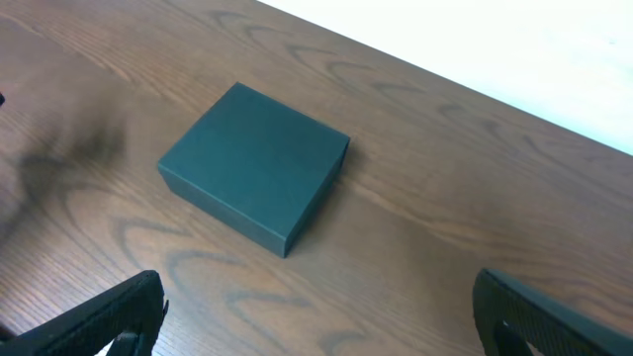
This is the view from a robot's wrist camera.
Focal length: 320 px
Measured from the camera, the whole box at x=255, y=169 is 42.7 cm away.
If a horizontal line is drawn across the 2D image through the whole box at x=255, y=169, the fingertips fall below it.
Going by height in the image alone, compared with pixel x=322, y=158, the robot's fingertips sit lower.
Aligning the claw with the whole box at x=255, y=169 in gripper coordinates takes 7.9 cm to the left and 9.7 cm down.
